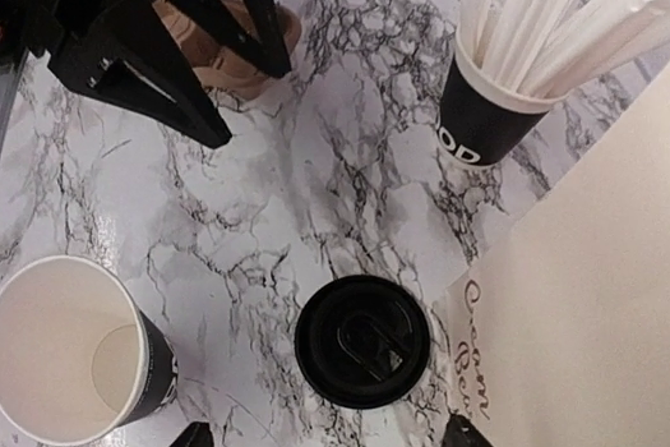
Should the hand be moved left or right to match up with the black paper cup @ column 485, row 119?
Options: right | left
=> right
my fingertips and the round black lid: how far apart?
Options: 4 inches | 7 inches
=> 7 inches
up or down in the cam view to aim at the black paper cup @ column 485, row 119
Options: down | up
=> up
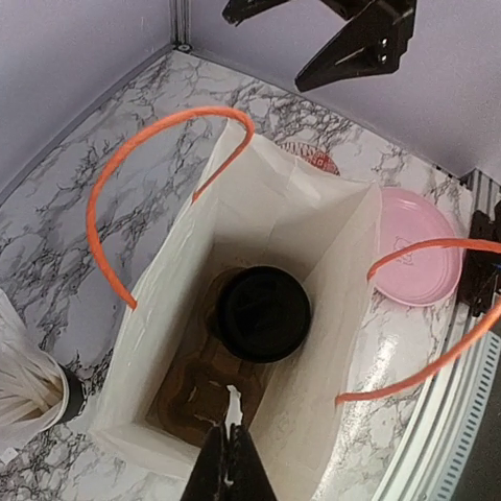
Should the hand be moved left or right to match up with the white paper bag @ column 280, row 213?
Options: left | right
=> right
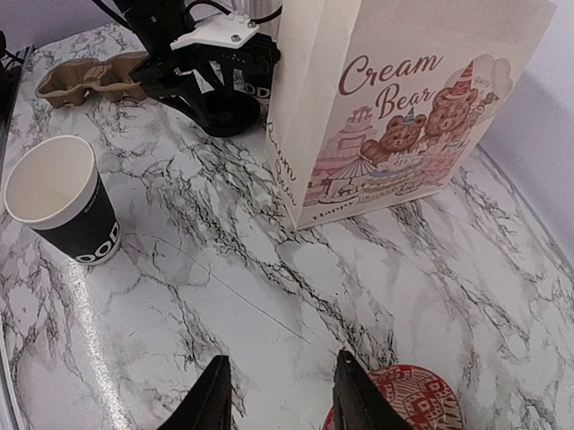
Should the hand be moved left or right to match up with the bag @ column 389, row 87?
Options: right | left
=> right
